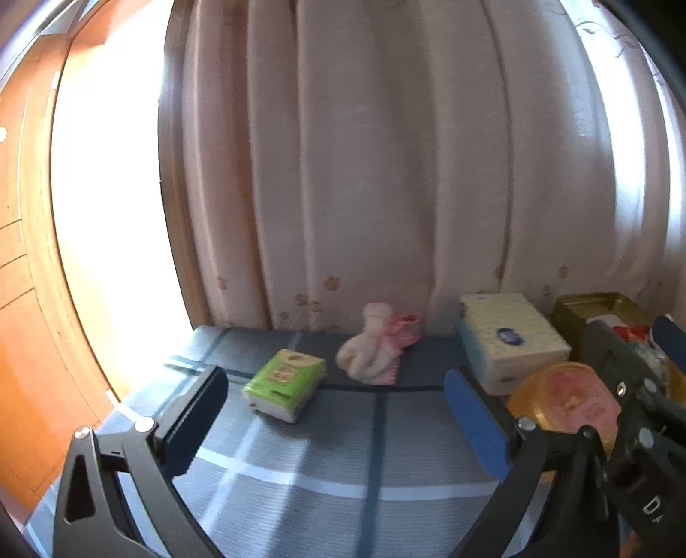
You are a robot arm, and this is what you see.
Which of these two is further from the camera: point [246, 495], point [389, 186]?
point [389, 186]

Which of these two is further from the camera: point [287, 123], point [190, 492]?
point [287, 123]

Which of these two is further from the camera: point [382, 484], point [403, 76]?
point [403, 76]

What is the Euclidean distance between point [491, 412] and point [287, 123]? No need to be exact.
roughly 27cm

